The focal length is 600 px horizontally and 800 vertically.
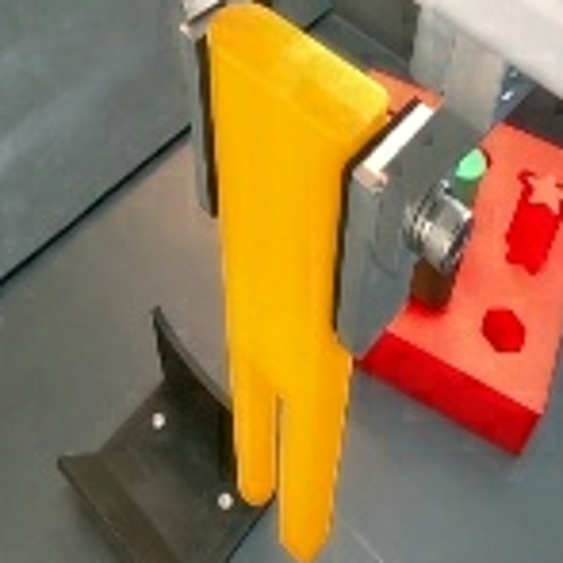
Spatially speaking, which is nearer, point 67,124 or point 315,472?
point 315,472

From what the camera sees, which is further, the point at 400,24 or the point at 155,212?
the point at 400,24

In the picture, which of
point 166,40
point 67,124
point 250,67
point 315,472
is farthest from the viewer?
point 166,40

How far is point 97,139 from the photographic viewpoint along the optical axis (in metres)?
0.59

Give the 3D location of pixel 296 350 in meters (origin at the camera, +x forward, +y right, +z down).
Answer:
(0.152, 0.004, 0.013)

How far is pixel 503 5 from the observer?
0.07 metres

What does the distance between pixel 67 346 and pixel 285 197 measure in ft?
1.41

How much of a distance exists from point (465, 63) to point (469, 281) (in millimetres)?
411

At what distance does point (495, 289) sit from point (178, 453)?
0.896 feet

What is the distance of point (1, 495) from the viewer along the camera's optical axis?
44.1cm

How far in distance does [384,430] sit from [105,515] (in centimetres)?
22.2

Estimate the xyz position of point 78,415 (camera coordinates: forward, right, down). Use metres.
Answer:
(0.478, -0.166, 0.082)

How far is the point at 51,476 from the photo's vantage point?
450 millimetres

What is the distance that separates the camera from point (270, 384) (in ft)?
0.56

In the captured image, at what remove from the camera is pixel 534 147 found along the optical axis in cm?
57.6

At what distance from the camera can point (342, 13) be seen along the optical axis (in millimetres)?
761

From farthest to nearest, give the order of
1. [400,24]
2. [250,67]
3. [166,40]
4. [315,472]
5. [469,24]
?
[400,24] > [166,40] > [315,472] > [250,67] > [469,24]

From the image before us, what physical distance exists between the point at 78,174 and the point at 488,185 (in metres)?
0.38

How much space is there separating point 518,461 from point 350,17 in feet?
1.52

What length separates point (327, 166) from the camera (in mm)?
117

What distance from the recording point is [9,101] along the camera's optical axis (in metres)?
0.56

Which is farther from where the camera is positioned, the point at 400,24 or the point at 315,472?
the point at 400,24

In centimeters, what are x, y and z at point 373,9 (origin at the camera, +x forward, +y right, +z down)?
(73.0, 10.8, -23.8)
